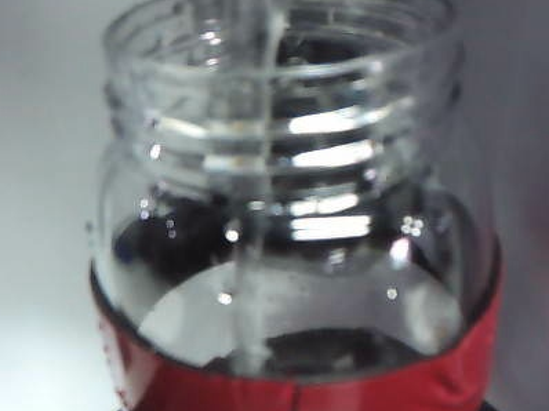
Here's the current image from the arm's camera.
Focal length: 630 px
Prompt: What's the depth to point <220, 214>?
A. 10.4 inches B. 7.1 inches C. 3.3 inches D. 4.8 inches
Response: C. 3.3 inches

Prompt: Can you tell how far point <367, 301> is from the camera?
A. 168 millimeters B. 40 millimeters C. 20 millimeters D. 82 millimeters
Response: D. 82 millimeters

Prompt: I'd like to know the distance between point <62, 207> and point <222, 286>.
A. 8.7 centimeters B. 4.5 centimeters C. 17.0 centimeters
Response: A. 8.7 centimeters

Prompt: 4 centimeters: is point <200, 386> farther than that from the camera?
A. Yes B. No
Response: A. Yes

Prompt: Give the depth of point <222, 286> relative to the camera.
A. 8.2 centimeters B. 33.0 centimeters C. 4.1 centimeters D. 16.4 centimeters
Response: A. 8.2 centimeters

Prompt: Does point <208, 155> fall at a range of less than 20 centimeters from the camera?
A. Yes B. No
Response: A. Yes

